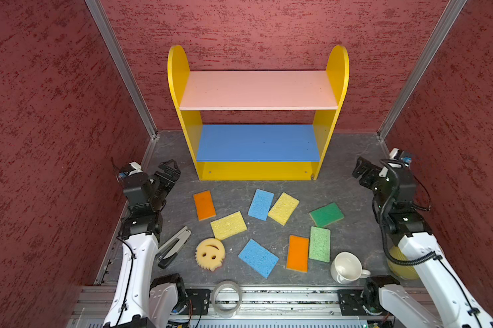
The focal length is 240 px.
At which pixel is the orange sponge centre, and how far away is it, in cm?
(298, 250), 85.0 cm
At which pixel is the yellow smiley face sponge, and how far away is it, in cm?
(211, 249), 82.7 cm
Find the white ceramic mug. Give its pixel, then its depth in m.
(345, 266), 0.817 m
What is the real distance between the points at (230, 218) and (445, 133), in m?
0.848
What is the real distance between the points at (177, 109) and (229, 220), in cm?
45.1
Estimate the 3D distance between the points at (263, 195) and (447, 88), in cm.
78.2
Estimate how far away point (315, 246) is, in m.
0.853
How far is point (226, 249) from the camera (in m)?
0.856
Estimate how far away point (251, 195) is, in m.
1.000
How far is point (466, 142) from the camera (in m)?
0.777
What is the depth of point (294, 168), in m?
1.078
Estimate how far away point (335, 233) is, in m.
0.903
